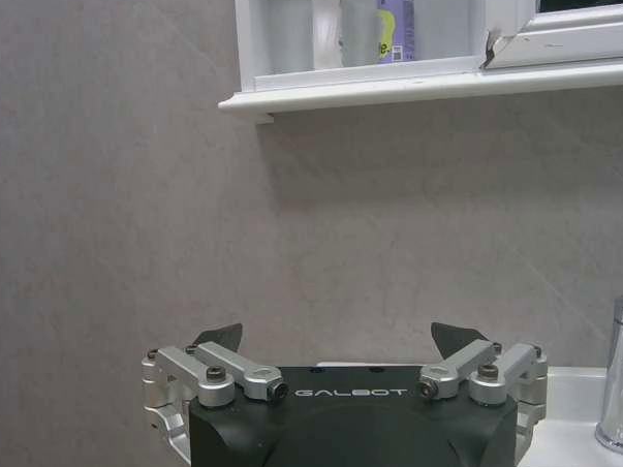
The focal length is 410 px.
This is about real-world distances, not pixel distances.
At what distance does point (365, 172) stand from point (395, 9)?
0.656ft

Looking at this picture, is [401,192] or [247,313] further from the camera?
[247,313]

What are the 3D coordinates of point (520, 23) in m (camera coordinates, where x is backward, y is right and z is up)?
(-0.403, 0.210, 0.212)

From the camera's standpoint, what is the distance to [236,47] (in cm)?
57.2

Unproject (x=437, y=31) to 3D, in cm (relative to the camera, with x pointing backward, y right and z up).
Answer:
(-52.0, 16.3, 26.1)

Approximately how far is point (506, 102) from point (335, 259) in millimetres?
309

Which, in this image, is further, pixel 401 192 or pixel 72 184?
pixel 72 184

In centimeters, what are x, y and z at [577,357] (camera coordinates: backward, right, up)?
(-54.8, 36.8, -17.3)

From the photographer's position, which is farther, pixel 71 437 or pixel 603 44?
pixel 71 437

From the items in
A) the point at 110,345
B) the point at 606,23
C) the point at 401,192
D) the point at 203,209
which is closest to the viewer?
the point at 606,23

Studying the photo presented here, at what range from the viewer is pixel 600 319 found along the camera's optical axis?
1.756 feet

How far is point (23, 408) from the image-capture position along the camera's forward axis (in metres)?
0.743

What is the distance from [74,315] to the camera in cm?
69.0

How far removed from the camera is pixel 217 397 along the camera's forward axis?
12.1 centimetres

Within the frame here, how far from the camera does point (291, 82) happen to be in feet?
1.537

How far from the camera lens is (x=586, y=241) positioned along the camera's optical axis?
523 mm

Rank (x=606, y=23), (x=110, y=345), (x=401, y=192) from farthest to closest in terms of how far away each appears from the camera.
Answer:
(x=110, y=345), (x=401, y=192), (x=606, y=23)

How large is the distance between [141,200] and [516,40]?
0.546 m

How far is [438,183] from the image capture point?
547 mm

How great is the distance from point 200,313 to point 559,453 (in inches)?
20.74

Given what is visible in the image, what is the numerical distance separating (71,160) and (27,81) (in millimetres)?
141

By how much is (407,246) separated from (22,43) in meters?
0.666

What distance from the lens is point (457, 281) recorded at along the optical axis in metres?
0.563
